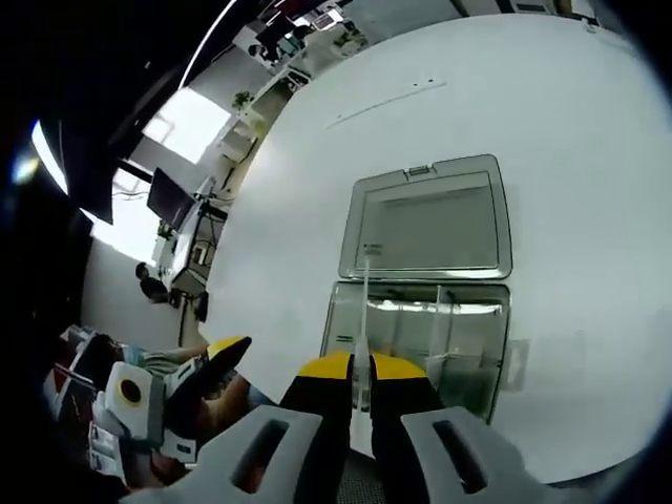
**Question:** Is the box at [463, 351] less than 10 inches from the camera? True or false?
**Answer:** True.

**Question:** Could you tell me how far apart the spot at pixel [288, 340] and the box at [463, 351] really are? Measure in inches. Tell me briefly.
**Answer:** Approximately 9.5 inches.

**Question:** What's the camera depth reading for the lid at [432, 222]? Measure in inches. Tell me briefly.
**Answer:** I'd estimate 7.9 inches.

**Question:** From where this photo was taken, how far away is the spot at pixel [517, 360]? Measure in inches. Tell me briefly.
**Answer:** 4.2 inches, roughly.

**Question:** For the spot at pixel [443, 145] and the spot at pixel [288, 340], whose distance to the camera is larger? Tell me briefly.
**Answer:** I'd go with the spot at pixel [288, 340].

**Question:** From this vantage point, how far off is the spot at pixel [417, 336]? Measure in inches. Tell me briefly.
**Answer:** Approximately 7.8 inches.

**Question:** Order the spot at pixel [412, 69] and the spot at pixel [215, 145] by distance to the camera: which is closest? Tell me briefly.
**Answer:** That would be the spot at pixel [412, 69].

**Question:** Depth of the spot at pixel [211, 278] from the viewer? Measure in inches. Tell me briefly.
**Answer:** 24.0 inches, roughly.

